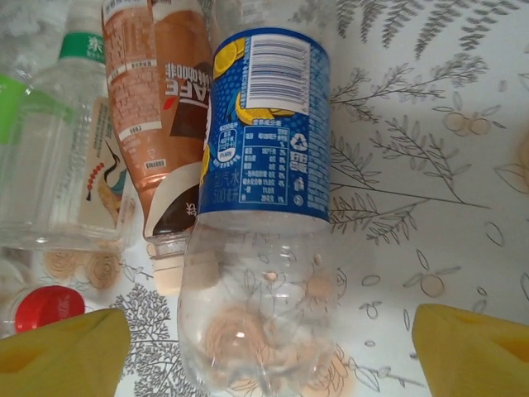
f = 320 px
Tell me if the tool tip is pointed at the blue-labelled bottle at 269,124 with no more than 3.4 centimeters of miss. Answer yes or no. No
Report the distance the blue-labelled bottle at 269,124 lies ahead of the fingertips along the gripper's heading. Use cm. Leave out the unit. 5.2
